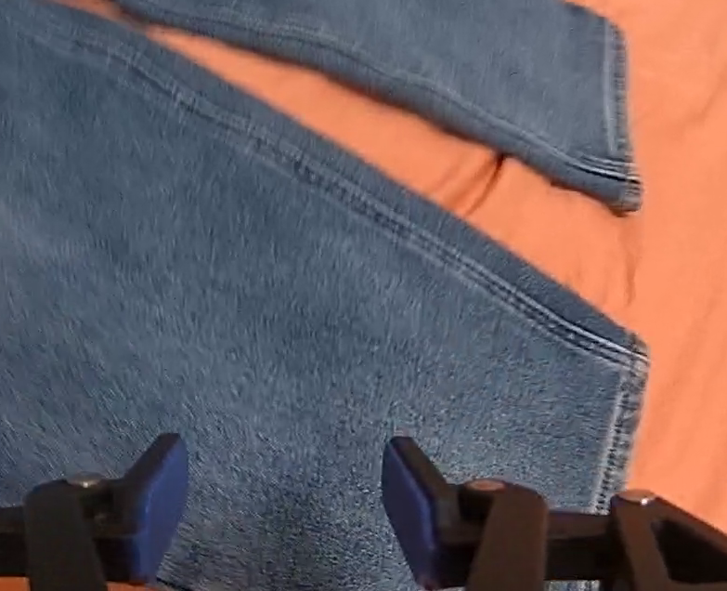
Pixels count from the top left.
- the spot at pixel [178, 236] depth (from camera): 24.7 cm
- the orange sheet at [716, 218] depth (from camera): 41.7 cm
- the spot at pixel [50, 398] depth (from camera): 20.3 cm
- the spot at pixel [150, 349] depth (from camera): 22.4 cm
- the spot at pixel [79, 450] depth (from camera): 20.0 cm
- the spot at pixel [353, 466] depth (from camera): 23.7 cm
